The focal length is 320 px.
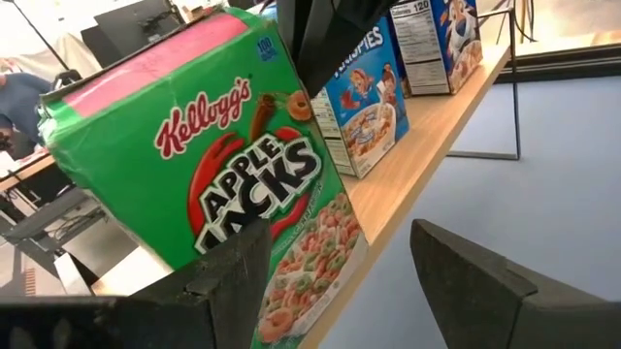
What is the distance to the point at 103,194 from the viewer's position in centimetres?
8.0

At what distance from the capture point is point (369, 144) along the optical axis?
22.1 centimetres

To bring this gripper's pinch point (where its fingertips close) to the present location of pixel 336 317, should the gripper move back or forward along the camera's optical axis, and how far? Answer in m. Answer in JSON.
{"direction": "forward", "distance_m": 0.046}

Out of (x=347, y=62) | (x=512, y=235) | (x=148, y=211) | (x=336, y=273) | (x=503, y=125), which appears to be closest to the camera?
(x=148, y=211)

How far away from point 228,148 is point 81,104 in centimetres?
4.1

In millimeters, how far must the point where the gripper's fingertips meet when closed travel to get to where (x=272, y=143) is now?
40

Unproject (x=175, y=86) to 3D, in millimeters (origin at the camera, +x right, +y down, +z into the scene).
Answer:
(-40, -26, 90)

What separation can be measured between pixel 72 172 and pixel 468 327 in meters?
0.10

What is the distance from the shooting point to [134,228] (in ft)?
0.28

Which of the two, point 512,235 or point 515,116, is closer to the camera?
point 512,235

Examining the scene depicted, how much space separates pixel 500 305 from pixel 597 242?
295 mm

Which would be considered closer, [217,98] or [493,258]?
[493,258]

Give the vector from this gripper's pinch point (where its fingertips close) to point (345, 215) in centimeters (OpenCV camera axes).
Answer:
(0.5, -0.2, 3.4)

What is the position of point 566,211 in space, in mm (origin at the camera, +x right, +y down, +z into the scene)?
(248, 34, 305)

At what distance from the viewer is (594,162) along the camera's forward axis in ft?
1.11

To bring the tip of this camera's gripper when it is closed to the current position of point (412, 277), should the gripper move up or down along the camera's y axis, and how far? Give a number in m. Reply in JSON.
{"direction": "down", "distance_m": 0.081}

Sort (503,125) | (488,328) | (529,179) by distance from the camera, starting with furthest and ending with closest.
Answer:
(503,125), (529,179), (488,328)

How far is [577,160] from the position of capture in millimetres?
349

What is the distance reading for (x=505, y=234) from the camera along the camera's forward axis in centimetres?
31.2

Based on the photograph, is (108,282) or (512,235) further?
(512,235)

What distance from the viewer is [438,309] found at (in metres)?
0.09

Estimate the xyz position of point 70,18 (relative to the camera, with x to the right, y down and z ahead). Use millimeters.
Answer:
(-2242, -1467, 2872)

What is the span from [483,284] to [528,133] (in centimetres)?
44.0

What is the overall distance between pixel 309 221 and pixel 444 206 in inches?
11.44

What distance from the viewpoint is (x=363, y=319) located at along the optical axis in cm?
29.9

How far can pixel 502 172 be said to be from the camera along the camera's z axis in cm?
38.0

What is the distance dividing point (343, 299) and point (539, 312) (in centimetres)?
11.5
